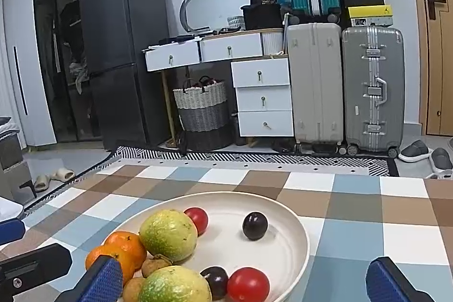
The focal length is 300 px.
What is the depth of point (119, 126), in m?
2.159
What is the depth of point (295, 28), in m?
1.454
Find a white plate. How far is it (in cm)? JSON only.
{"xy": [280, 254], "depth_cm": 26.3}
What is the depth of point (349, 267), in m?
0.241
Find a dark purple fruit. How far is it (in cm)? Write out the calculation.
Pixel: (216, 277)
Endpoints: (210, 267), (224, 296)
Apparent size = √((224 − 210)² + (296 − 267)²) = 32 px
Physical size ≈ 2.5 cm
Depth = focal length × physical size ÷ apparent size = 300 × 2.5 ÷ 32 = 23.4 cm
